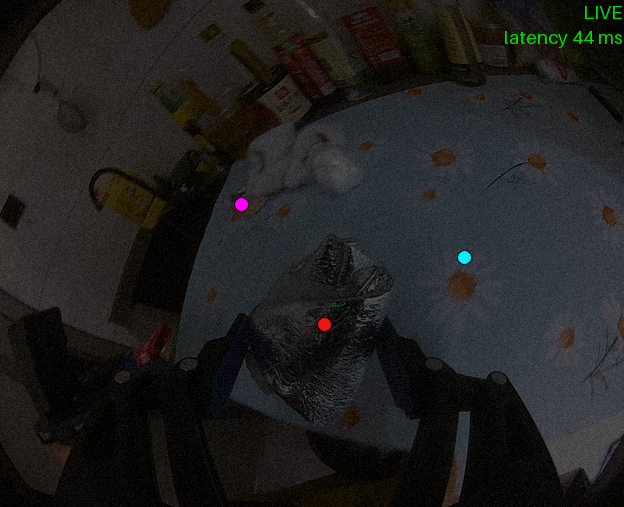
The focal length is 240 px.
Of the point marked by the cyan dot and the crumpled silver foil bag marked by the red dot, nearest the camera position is the crumpled silver foil bag marked by the red dot.
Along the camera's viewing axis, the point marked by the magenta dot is 318 millimeters out.
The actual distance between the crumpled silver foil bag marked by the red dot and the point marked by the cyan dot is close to 138 millimeters.
